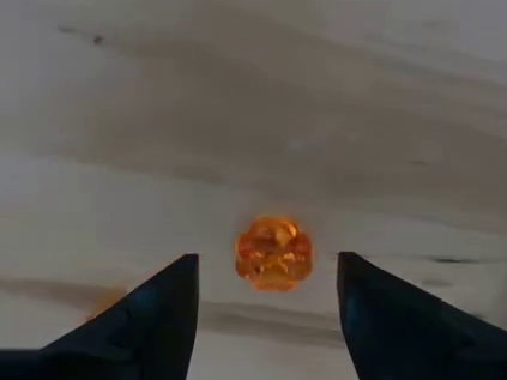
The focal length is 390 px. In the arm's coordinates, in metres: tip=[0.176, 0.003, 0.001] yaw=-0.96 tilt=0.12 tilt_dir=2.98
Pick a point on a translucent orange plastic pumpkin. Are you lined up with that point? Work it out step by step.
Translucent orange plastic pumpkin: at (275, 252)
Going straight down, the gripper lands at: (270, 256)
Error right in the image: about 0.002 m
Error up in the image: about 0.001 m
Image right, in the arm's axes = (cos(yaw), sin(yaw)) = (cos(-0.96), sin(-0.96)) = (0.574, -0.819)
Image up, in the arm's axes = (-sin(yaw), cos(yaw)) = (0.819, 0.574)
Move = error right * image right + error up * image up = 0.002 * (0.574, -0.819) + 0.001 * (0.819, 0.574) = (0.002, -0.001) m
Target = tip + move = (0.176, 0.003) + (0.002, -0.001) = (0.178, 0.002) m
Distance to move = sqrt(0.002^2 + (-0.001)^2) = 0.002 m
Lined up (within 0.02 m)? 0.002 < 0.02, so yes
